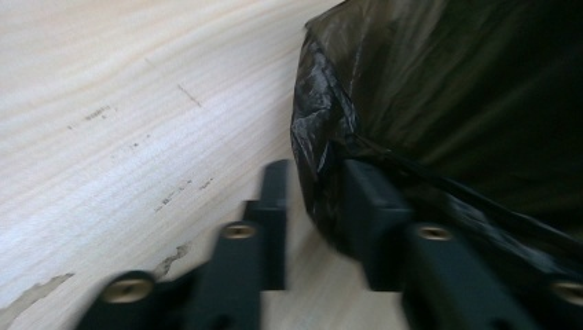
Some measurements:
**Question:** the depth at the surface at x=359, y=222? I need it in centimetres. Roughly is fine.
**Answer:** It's roughly 9 cm from the lens.

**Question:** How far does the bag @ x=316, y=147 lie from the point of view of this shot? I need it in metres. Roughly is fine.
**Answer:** Looks like 0.13 m.

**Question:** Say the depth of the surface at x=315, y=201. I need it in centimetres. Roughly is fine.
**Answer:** The depth is 12 cm.

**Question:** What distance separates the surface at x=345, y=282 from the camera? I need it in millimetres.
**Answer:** Estimated at 146 mm.

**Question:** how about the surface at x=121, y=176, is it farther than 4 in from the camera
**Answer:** Yes.

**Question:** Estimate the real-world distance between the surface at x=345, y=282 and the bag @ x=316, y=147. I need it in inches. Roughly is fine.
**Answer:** Around 3 in, point to point.

